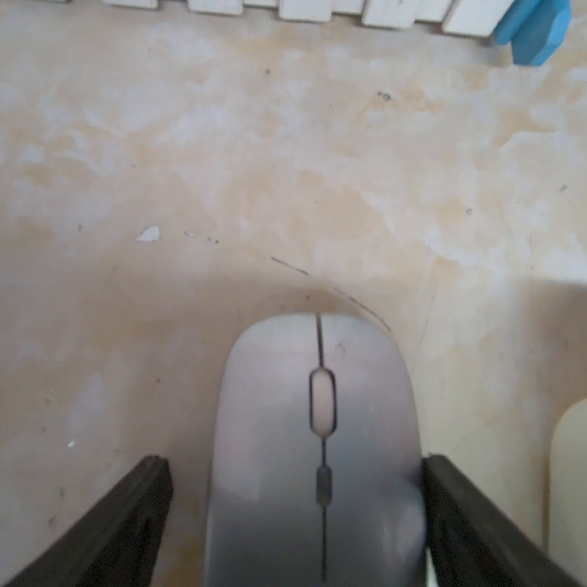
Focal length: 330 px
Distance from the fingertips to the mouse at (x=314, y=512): 1.8 cm.
